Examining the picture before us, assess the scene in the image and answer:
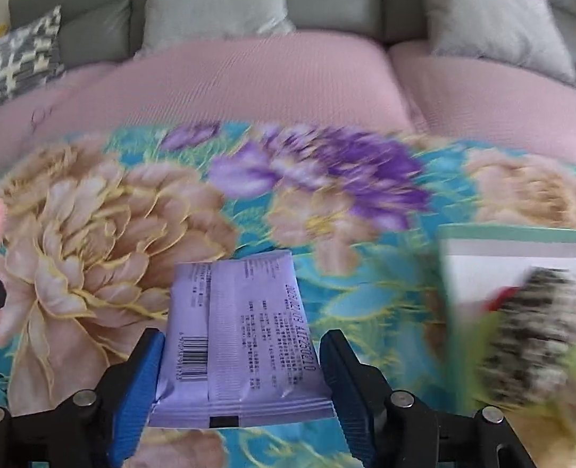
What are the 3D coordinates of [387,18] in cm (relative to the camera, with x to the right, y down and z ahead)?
(29.4, -58.2, 72.5)

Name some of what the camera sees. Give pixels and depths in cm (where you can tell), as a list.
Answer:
- purple packet (243, 342): 11.3 cm
- green-rimmed box (541, 239)

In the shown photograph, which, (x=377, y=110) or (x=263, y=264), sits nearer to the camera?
(x=263, y=264)

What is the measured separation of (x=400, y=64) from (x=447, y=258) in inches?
24.05

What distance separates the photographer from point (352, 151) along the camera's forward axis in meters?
0.31

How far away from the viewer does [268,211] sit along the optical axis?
26.0 centimetres

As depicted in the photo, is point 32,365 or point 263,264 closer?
point 263,264

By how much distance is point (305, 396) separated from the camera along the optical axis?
97mm

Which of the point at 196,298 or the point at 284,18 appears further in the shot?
the point at 284,18

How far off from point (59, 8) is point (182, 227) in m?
1.29

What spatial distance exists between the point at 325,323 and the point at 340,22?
826mm

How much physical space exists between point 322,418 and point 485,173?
0.29m

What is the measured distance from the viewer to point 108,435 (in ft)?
0.19

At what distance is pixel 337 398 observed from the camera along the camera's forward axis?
9.0 centimetres

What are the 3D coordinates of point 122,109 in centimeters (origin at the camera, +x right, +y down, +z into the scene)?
(-26.5, -21.1, 46.0)

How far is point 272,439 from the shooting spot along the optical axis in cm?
14.6

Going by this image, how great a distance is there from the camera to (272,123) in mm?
372

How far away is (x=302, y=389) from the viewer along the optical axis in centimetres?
9.9
